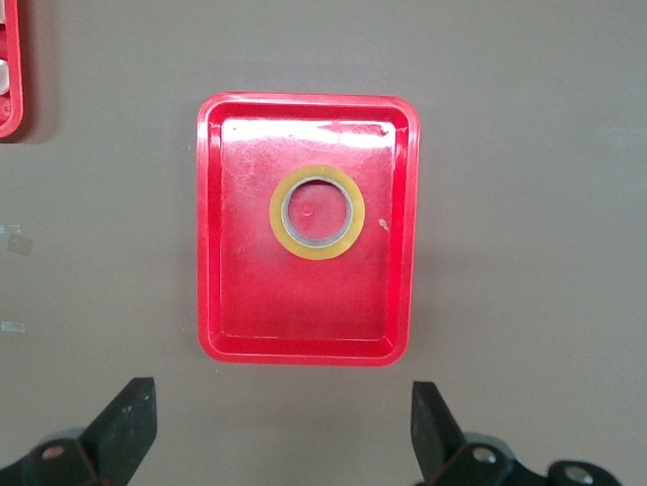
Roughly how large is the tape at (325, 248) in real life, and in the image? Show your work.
Real span ~ 11.0 cm
Opposite edges: (317, 164), (317, 259)
Span in pixels = 259 - 164 = 95 px
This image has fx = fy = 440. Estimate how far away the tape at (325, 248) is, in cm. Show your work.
Distance = focal length * real span / span in pixels = 440 * 11.0 / 95 = 50.9 cm
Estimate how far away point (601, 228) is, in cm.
55.5
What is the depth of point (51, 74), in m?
0.537
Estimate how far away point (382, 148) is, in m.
0.544
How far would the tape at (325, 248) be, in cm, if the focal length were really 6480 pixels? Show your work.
Distance = focal length * real span / span in pixels = 6480 * 11.0 / 95 = 750.3 cm
